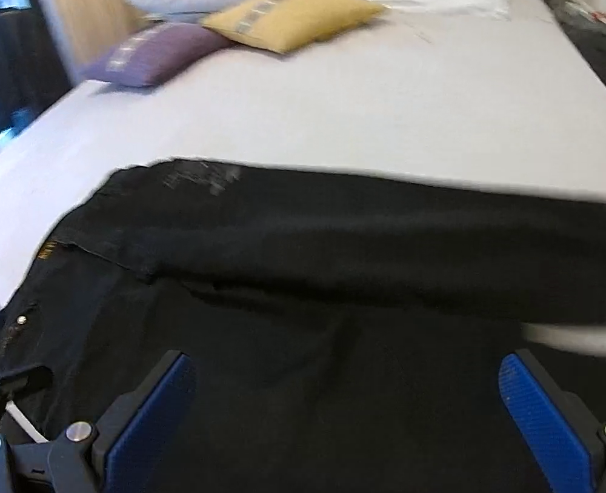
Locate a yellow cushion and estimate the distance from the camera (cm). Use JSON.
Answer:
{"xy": [297, 17], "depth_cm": 80.1}

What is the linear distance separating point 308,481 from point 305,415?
0.05 m

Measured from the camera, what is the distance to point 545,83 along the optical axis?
587 mm

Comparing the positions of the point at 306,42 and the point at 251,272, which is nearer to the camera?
the point at 251,272

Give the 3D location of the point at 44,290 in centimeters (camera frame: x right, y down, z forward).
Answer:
(-31.2, 5.2, 36.5)

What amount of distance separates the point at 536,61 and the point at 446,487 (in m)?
0.90

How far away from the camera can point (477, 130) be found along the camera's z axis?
0.48 m

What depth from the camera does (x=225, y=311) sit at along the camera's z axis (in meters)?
0.32

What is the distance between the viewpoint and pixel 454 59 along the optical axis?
694 millimetres

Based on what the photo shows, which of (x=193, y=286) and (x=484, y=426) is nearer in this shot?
(x=484, y=426)

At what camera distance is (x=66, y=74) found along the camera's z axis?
1630mm

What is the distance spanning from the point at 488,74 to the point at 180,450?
78.3 centimetres

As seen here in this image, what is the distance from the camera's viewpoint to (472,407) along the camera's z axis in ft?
0.76

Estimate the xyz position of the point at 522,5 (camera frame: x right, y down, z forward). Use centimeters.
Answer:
(89.4, -103.0, 111.8)

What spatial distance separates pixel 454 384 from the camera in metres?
0.24

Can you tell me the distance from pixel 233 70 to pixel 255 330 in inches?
27.63

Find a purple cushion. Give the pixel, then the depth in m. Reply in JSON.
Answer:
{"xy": [151, 56], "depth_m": 0.786}

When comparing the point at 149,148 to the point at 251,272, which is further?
the point at 149,148

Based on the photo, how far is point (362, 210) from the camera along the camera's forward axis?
359 mm
